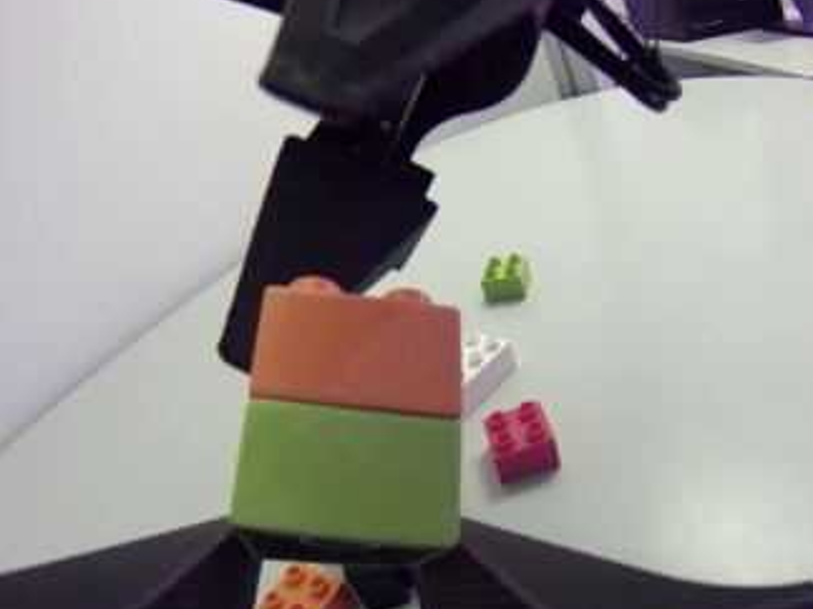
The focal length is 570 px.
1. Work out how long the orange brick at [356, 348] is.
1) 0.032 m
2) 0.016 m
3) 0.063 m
1) 0.032 m
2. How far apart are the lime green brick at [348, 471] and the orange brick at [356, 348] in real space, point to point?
0.019 m
